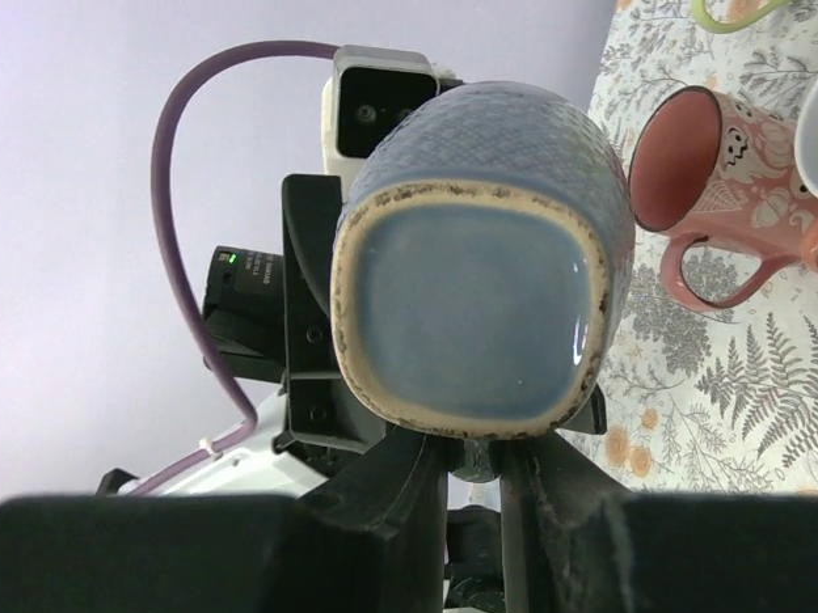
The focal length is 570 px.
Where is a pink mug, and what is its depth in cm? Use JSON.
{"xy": [721, 197], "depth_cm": 31.0}
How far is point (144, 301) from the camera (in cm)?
67.7
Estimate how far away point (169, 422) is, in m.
0.727
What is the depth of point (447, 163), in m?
0.083
